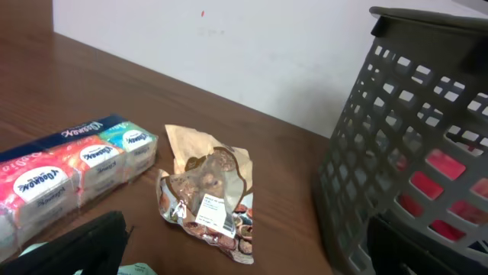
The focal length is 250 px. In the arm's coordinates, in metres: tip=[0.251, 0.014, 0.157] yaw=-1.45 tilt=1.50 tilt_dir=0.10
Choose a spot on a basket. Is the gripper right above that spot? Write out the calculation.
Basket: pixel (404, 167)
Going straight down, the gripper lands: below the image
Error right in the image ≈ 0.144 m
Error up in the image ≈ 0.102 m
Image right, in the arm's axes = (cos(yaw), sin(yaw)) = (cos(-1.45), sin(-1.45)) = (0.121, -0.993)
Image up, in the arm's axes = (-sin(yaw), cos(yaw)) = (0.993, 0.121)
Move = error right * image right + error up * image up = 0.144 * (0.121, -0.993) + 0.102 * (0.993, 0.121) = (0.119, -0.131) m
Goal = tip + move = (0.251, 0.014) + (0.119, -0.131) = (0.370, -0.117) m
Length of the move = sqrt(0.119^2 + (-0.131)^2) = 0.177 m
Lined up (within 0.02 m)? 0.177 >= 0.02, so no
